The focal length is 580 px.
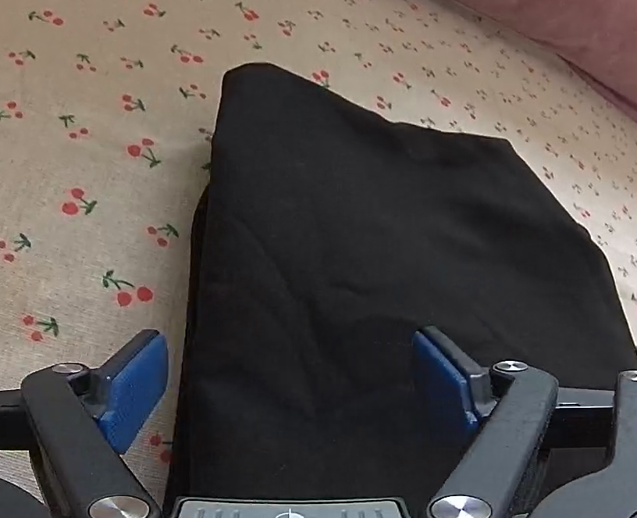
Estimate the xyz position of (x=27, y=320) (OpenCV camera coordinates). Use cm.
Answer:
(-9.3, 2.2, 17.0)

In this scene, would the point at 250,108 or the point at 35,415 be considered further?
the point at 250,108

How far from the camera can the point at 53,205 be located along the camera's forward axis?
0.653 feet

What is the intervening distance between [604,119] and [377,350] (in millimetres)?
565

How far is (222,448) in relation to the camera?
5.72 inches

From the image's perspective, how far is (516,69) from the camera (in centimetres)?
54.5

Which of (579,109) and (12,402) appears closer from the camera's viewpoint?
(12,402)

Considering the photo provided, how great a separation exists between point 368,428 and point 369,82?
0.259m

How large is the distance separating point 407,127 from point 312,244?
0.355 feet

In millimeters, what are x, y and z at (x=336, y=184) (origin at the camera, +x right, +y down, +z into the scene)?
(7, -30, 236)

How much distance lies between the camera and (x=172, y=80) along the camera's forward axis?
0.894 ft

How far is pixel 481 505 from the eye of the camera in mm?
65

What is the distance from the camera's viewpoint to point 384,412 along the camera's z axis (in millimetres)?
181

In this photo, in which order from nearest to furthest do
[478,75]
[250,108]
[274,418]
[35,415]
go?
1. [35,415]
2. [274,418]
3. [250,108]
4. [478,75]

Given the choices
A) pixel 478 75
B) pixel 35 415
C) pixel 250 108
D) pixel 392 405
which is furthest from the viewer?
pixel 478 75

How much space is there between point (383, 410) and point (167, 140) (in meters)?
0.149

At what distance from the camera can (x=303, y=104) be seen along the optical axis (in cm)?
25.5

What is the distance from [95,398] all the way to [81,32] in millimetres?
225

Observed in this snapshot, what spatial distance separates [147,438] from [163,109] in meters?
0.157

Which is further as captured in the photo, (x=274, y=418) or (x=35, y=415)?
(x=274, y=418)

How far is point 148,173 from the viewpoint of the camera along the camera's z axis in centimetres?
23.1

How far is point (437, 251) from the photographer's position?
0.242m

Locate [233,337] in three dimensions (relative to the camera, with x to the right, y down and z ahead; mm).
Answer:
(-24, 23, 167)
